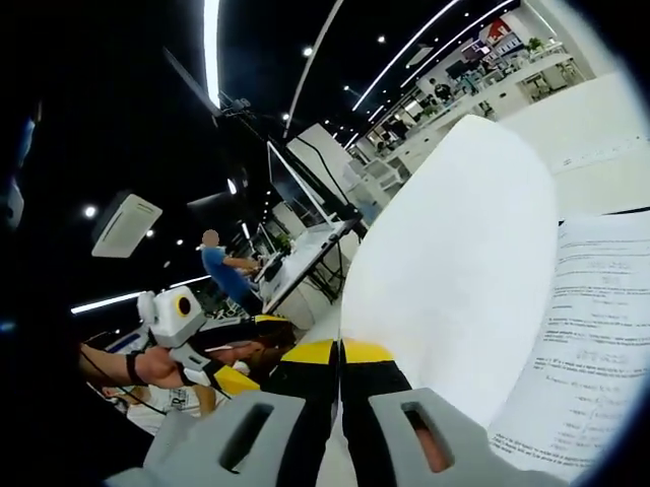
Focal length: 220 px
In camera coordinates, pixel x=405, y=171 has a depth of 2.8 meters.
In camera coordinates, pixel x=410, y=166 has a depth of 2.5 meters.
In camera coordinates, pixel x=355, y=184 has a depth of 3.8 meters.
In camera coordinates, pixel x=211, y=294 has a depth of 5.1 meters.
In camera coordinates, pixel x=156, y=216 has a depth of 2.3 meters.
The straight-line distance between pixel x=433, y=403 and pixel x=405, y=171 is 3.2 meters.
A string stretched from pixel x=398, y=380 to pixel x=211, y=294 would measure 6.1 meters.
